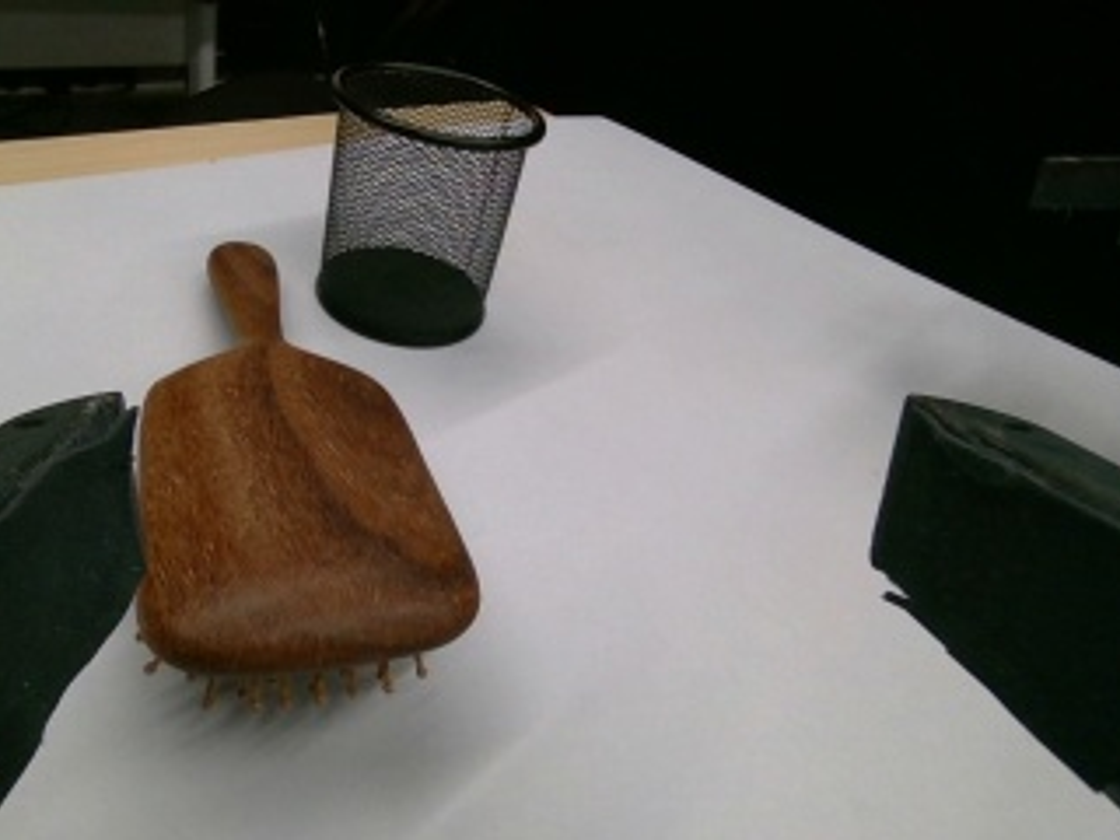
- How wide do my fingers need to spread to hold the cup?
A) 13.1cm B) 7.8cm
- B)
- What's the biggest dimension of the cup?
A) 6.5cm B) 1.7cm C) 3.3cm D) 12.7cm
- D)
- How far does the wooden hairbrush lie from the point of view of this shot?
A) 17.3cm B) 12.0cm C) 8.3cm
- A)
